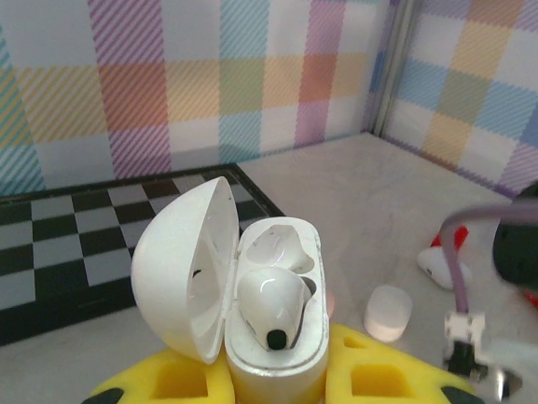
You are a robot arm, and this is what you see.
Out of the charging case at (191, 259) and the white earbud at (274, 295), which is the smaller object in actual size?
The white earbud
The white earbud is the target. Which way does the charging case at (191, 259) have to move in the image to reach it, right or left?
Right
